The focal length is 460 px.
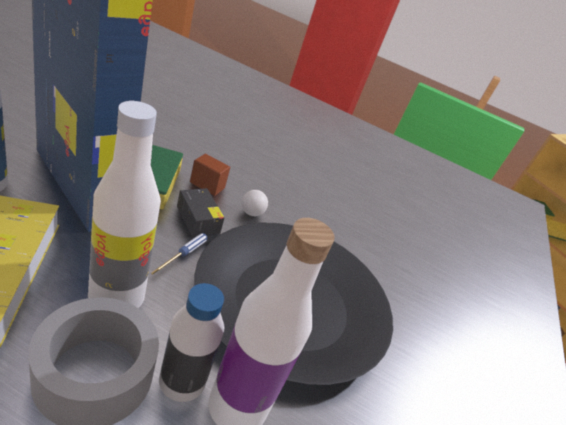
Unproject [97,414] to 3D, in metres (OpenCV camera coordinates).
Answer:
(-0.155, 0.169, 0.382)

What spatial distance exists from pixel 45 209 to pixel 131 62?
207 millimetres

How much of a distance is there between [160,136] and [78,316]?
0.44 meters

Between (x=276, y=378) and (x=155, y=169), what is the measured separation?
0.39 m

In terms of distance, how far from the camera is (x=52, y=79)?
549mm

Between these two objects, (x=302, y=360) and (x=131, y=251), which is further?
(x=302, y=360)

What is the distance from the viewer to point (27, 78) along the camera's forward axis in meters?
0.81

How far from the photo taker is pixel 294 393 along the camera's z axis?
479 millimetres

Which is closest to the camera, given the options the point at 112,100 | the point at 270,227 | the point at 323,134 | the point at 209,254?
the point at 112,100

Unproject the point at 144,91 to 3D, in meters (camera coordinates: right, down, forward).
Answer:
(-0.275, -0.242, 0.908)

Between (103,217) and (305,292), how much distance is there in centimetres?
20.2

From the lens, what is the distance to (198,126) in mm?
860

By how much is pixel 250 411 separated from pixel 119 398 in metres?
0.11

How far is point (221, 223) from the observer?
628mm

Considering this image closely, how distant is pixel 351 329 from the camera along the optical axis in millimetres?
564

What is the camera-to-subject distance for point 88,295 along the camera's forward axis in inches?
19.35

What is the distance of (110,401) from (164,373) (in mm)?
59

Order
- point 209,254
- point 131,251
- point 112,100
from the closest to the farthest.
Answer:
point 131,251 < point 112,100 < point 209,254

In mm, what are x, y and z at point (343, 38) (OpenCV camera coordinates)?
(336, -964, 2532)

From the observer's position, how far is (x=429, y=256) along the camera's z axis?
0.75 m

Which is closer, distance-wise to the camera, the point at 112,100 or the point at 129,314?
the point at 129,314

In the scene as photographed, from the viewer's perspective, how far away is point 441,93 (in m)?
1.91

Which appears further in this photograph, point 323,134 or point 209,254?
point 323,134
